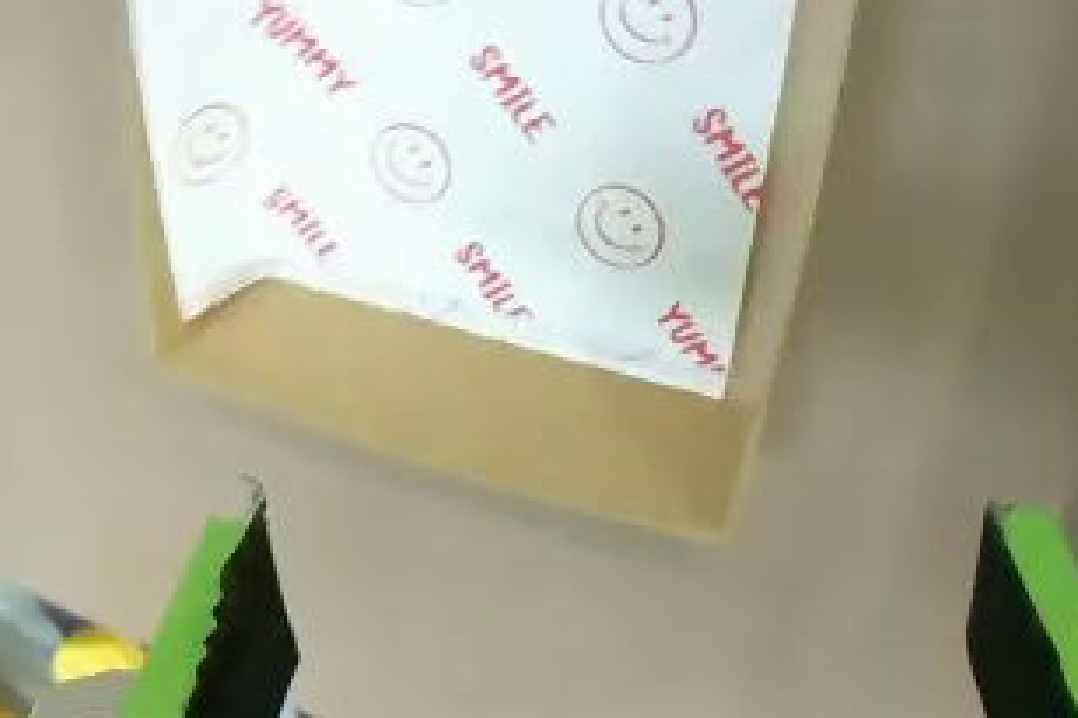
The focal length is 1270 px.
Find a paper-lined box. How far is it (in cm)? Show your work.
Location: (824, 22)
Endpoints: (129, 20), (827, 150)
Size in pixels = √((827 − 129)² + (150 − 20)²) = 710 px
True size ≈ 13.3 cm
Depth = focal length × true size / size in pixels = 1270 × 13.3 / 710 = 23.8 cm
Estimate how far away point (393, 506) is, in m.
0.300
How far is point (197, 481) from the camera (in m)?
0.318
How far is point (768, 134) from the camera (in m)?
0.234
